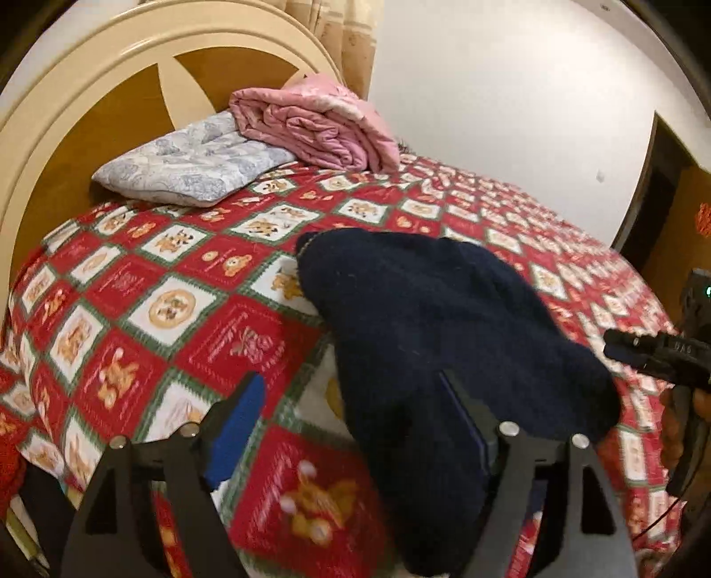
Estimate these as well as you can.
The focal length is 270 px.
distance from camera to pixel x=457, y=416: 8.3 centimeters
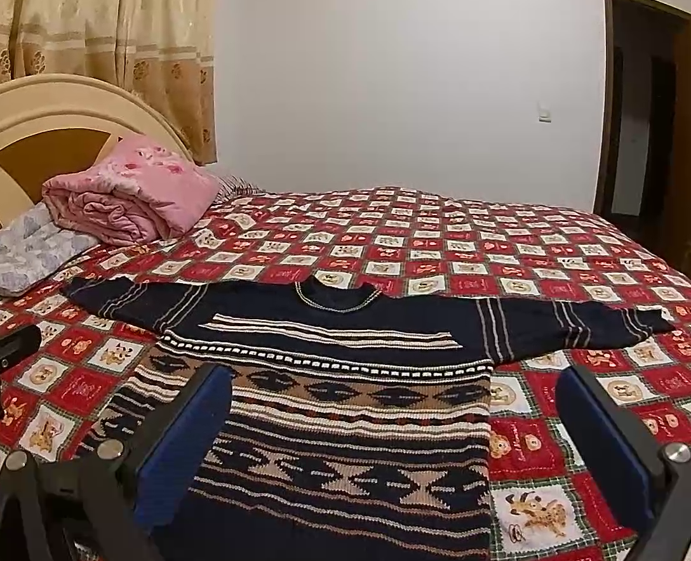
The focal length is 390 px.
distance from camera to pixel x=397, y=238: 107.5 centimeters
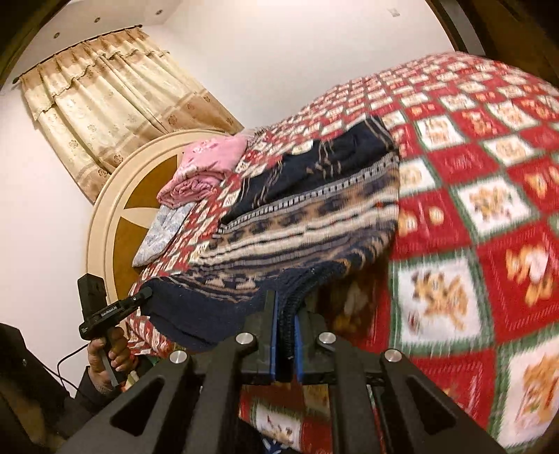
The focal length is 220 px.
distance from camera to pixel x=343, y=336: 18.5 centimeters
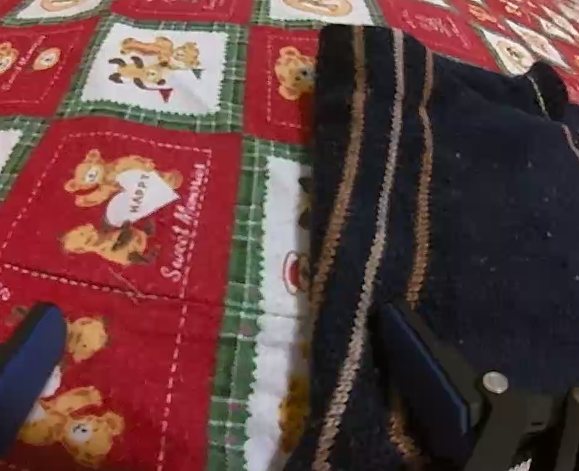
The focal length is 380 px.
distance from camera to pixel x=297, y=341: 11.7 centimeters
